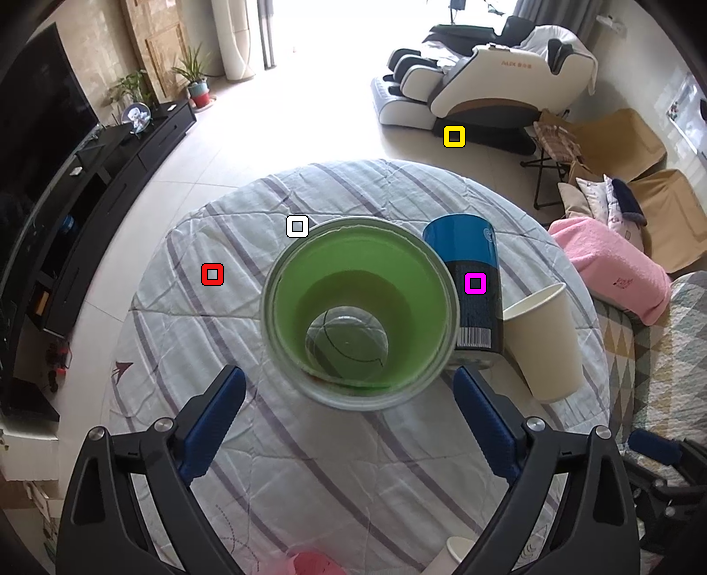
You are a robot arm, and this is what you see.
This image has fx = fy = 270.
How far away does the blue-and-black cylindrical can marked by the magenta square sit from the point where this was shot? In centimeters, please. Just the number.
17.6

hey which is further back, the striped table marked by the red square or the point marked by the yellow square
point marked by the yellow square

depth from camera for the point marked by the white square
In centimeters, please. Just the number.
25.2

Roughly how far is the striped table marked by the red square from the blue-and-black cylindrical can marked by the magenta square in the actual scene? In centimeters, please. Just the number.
22.0

